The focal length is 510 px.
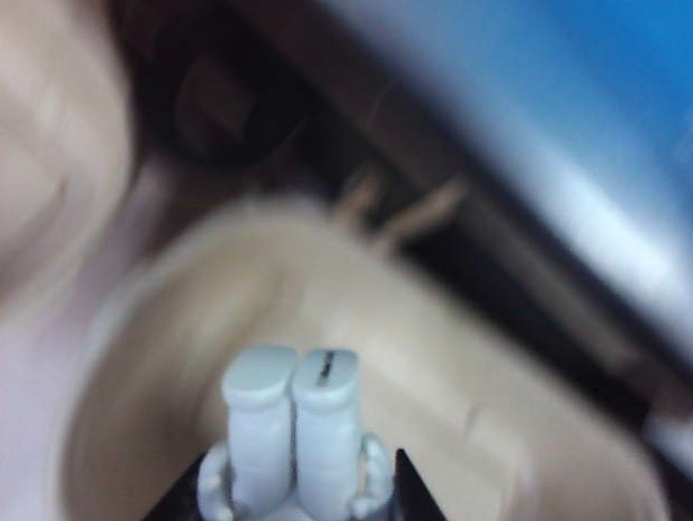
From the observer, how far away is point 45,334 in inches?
6.94

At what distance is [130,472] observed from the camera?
0.153 metres

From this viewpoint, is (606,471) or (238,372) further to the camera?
(606,471)

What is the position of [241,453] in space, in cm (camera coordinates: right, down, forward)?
(-1.7, 3.1, 8.2)

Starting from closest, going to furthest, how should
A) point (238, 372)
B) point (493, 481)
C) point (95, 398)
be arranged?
point (238, 372) → point (95, 398) → point (493, 481)

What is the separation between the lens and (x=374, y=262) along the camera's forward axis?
5.93 inches

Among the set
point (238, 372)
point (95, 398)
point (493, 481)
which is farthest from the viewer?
point (493, 481)

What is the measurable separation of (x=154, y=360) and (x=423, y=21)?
120mm

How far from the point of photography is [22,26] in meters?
0.143

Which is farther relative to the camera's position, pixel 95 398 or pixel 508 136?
pixel 95 398

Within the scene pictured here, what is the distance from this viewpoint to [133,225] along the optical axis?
0.510ft

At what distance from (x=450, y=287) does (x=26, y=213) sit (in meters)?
0.139

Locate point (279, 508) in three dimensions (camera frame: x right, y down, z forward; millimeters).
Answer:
(-11, 41, 85)

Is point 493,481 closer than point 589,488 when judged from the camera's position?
No

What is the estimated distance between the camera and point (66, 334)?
0.178 metres

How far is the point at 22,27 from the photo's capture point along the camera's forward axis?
143mm

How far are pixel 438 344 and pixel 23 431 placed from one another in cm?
14.2

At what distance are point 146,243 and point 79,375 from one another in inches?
2.30

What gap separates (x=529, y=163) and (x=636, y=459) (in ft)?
0.403

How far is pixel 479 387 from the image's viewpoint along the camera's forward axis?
0.572ft

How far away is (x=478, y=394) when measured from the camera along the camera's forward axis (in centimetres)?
17.9

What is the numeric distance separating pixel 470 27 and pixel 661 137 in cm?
4.0

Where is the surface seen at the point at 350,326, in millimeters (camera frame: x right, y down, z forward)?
(1, 23, 175)
